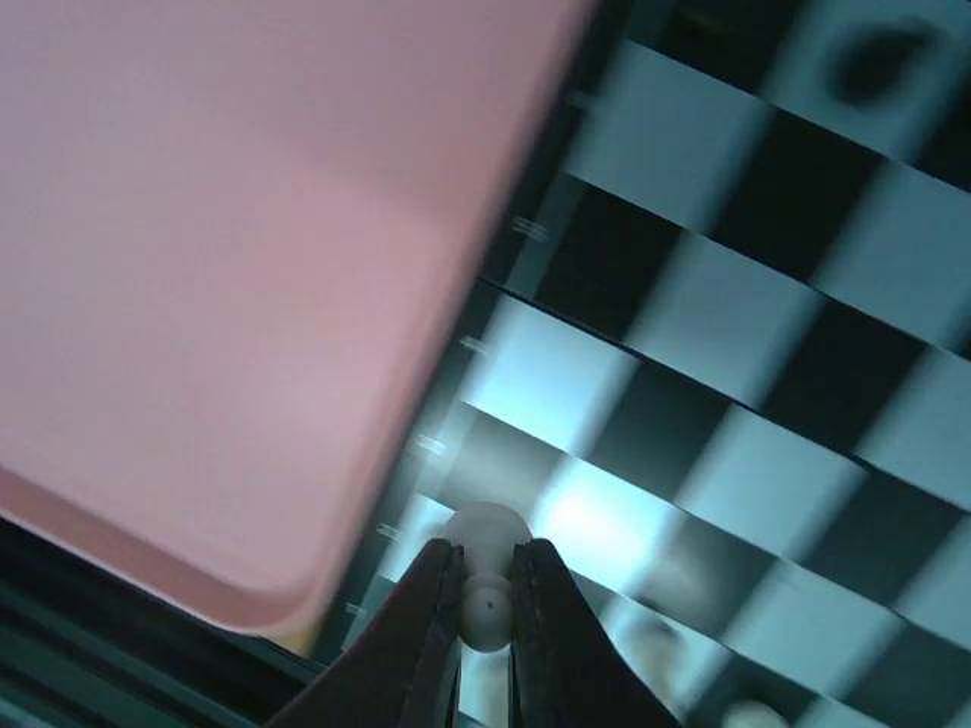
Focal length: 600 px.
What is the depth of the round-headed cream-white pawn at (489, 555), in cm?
9.7
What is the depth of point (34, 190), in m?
0.182
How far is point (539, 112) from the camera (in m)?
0.142
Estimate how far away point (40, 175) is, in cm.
18.0
